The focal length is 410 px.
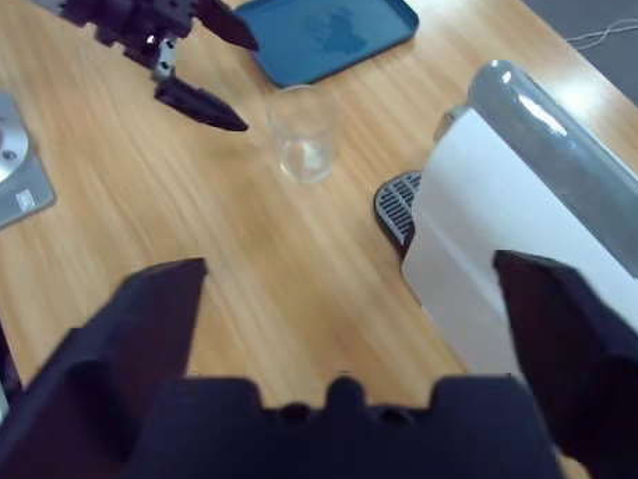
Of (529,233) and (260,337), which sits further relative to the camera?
(260,337)

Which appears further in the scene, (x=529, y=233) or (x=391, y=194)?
(x=391, y=194)

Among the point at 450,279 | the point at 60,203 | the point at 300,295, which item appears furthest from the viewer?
the point at 60,203

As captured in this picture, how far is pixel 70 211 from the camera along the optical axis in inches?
19.63

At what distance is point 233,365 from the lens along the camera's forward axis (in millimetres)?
415

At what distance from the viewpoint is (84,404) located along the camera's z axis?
0.236 ft

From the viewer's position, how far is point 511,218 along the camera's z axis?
0.848ft

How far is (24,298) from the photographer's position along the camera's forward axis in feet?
1.486

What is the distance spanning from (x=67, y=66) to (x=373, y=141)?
42.3 centimetres

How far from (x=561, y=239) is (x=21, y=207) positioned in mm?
542

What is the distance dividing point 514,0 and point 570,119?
1.664ft

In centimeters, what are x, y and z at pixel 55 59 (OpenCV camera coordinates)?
(-35.6, -24.2, 60.5)

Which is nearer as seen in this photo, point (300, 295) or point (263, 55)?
point (300, 295)

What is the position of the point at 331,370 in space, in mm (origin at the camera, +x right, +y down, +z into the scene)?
(13, 133, 410)

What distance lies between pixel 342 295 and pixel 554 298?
1.182ft

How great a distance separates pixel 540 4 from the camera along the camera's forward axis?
1.863 meters

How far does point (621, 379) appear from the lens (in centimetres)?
7.0

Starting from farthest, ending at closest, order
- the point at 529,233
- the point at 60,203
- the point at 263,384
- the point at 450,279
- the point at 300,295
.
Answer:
the point at 60,203 → the point at 300,295 → the point at 263,384 → the point at 450,279 → the point at 529,233

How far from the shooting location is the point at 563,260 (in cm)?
23.7

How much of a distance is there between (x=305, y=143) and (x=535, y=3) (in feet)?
6.274

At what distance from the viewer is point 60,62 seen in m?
0.602

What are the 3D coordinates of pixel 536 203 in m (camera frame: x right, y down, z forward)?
(0.132, -0.022, 0.247)

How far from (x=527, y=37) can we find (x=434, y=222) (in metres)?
0.459
